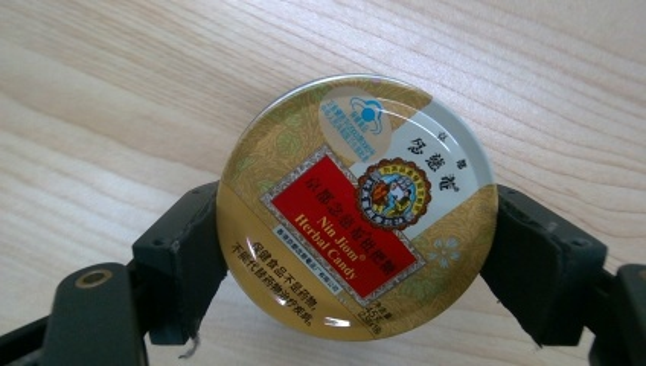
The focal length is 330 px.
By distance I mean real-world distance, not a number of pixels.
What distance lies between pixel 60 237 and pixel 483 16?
0.172 metres

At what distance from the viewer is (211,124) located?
0.115 meters

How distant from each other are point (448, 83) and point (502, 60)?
1.9 cm

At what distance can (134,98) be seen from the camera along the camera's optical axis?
0.113 meters

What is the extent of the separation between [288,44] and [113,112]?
0.065 metres

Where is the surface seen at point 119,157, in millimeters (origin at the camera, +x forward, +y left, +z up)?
(118, 73, 9)

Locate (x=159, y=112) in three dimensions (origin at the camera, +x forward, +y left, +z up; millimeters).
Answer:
(114, 56, 25)

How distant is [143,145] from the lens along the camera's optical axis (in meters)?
0.117

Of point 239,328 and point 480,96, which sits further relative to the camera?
point 239,328

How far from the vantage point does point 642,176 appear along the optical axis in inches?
4.72

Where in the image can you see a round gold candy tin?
(355,206)

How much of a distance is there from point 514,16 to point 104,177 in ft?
0.500

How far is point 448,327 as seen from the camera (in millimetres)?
134

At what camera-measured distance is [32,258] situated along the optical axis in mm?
128

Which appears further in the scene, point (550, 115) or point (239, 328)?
point (239, 328)

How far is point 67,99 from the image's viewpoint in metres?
0.114

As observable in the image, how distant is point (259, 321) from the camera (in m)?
0.134
